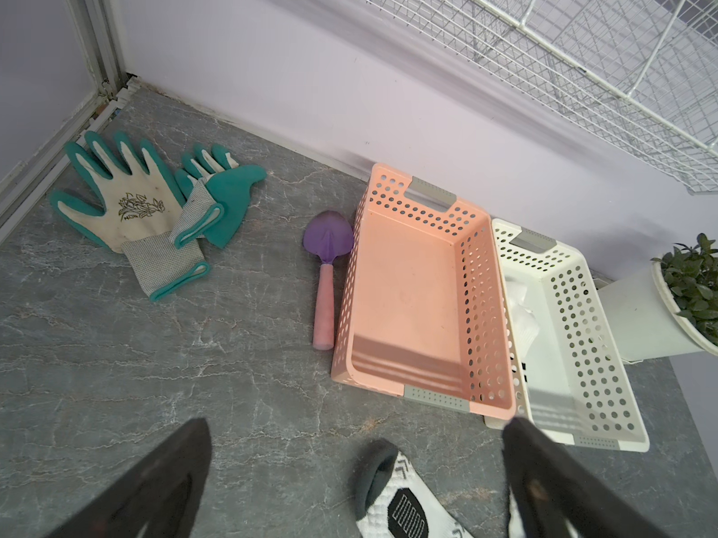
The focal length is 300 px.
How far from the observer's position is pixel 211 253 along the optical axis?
376mm

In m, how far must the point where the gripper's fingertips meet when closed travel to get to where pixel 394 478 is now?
0.287

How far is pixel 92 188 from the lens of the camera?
0.338 meters

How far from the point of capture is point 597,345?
491mm

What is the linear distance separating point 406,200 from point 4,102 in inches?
19.88

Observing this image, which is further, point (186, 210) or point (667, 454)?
point (667, 454)

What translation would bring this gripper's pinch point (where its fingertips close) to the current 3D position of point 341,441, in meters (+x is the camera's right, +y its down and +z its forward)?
(-0.017, 0.133, 0.248)

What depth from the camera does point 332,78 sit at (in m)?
0.444

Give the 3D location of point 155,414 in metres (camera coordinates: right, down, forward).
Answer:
(-0.198, 0.132, 0.289)

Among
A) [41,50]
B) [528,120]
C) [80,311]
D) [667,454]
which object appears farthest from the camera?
[667,454]

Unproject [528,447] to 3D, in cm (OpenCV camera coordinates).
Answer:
(4.6, 4.6, 8.5)

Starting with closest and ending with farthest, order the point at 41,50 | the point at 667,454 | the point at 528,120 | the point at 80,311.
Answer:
the point at 80,311 → the point at 41,50 → the point at 528,120 → the point at 667,454

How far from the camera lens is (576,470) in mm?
74

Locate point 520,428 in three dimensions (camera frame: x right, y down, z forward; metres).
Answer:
(0.047, 0.044, 0.090)

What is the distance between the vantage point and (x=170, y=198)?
371mm

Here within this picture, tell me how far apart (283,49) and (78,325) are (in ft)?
1.324

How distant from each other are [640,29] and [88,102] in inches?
29.09

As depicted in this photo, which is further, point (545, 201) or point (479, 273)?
point (545, 201)

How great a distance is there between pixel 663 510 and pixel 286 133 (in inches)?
32.51

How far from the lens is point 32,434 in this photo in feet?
0.824

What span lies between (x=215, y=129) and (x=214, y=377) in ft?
1.139

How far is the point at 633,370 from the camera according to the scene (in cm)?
60.2

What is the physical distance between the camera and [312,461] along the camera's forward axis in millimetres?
324

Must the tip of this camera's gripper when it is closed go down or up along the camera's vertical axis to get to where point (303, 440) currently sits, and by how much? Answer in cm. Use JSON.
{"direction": "down", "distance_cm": 12.5}

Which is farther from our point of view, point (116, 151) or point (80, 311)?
point (116, 151)

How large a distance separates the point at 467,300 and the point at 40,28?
639mm

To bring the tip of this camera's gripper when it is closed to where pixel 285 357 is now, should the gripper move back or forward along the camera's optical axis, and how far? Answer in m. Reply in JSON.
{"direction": "forward", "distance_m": 0.263}
